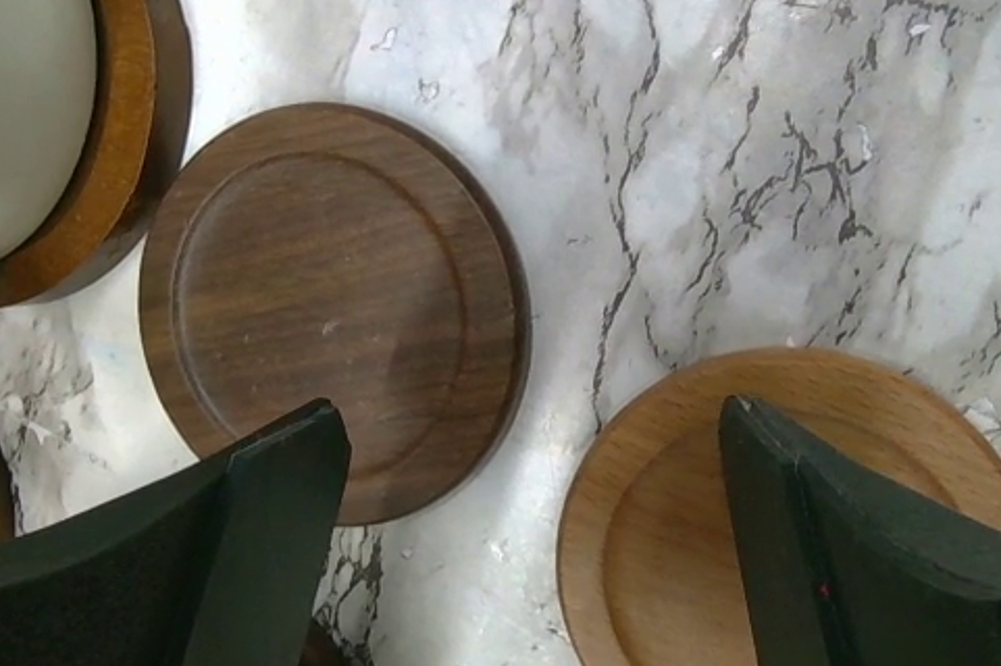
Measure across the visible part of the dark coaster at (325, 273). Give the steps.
Actual span ≈ 8.9 cm
Edges: (157, 215), (521, 400)
Apparent span = √((521 - 157)² + (400 - 215)²) = 408 px
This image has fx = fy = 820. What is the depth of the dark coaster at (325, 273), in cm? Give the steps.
Distance = focal length × actual span / apparent span = 820 × 8.9 / 408 = 17.9 cm
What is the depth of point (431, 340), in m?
0.17
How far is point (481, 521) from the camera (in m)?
0.17
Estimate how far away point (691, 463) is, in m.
0.15
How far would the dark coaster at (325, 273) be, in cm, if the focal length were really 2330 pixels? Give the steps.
Distance = focal length × actual span / apparent span = 2330 × 8.9 / 408 = 50.8 cm
